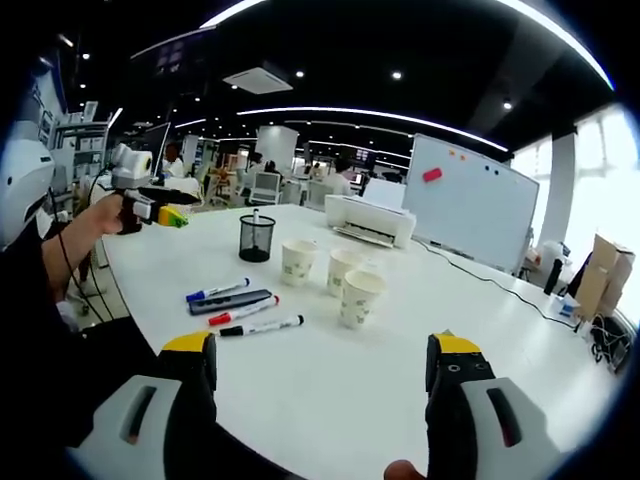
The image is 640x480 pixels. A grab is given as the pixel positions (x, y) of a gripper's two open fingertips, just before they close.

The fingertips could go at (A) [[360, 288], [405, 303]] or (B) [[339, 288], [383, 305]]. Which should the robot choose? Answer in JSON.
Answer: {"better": "B", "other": "finger_hits_object"}

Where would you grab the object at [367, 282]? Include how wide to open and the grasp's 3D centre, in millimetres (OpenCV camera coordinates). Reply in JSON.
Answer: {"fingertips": [[336, 289], [386, 304]], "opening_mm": 90, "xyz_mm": [68, 91, 342]}

